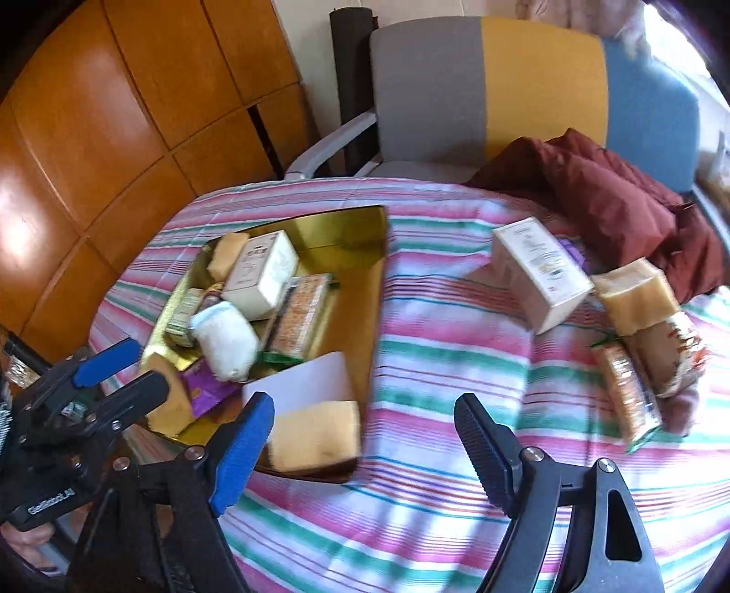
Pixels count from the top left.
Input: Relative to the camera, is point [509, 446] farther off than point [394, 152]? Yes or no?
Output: no
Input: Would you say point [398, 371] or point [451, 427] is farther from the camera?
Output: point [398, 371]
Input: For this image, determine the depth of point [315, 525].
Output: about 0.172 m
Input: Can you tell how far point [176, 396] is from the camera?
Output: about 0.229 m
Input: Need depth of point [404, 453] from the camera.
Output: about 0.193 m
